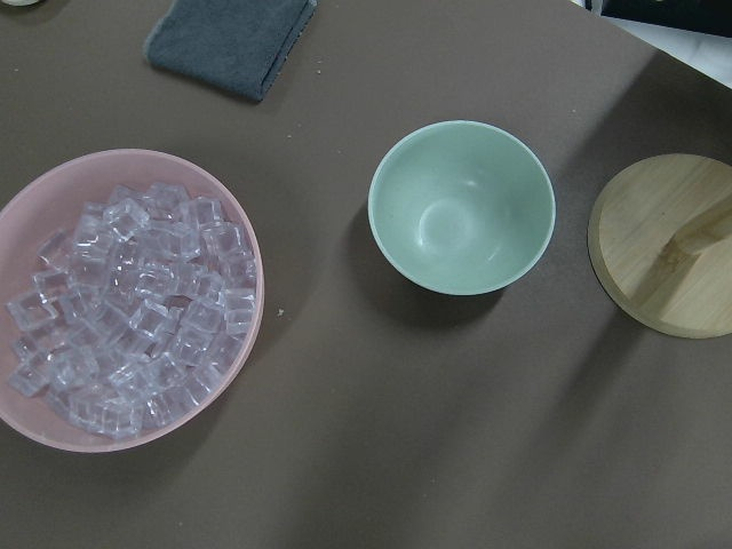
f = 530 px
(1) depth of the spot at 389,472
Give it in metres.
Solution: About 0.395 m from the camera.
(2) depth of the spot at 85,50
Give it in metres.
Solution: About 0.503 m from the camera.
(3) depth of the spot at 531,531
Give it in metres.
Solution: About 0.380 m from the camera.
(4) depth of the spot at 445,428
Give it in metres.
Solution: About 0.400 m from the camera.
